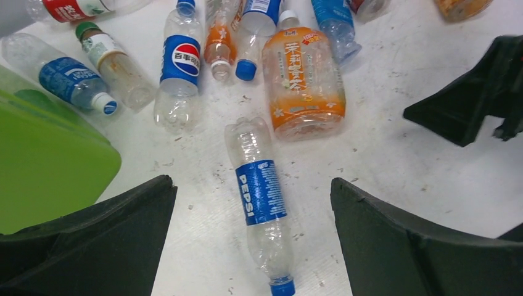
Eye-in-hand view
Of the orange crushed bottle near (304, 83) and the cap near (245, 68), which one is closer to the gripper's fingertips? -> The orange crushed bottle.
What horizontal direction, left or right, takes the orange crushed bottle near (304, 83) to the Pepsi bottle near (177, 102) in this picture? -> Left.
